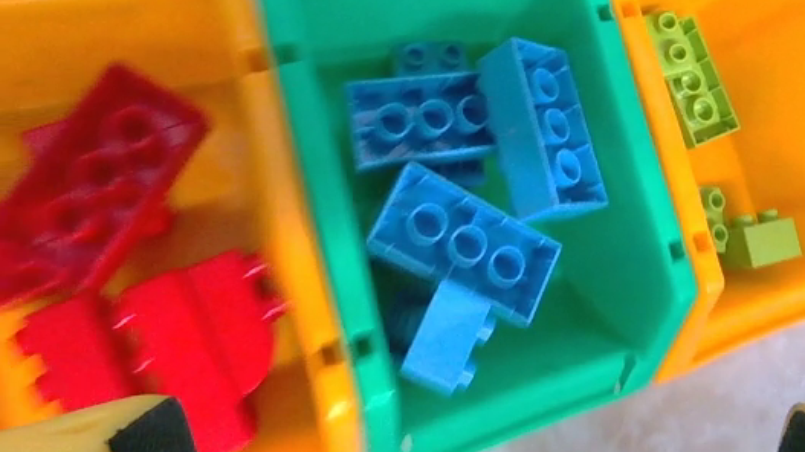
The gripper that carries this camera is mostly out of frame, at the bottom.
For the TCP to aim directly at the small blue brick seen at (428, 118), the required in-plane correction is 20 millimetres left and 3 millimetres up.
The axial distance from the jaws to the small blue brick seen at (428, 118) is 151 millimetres.
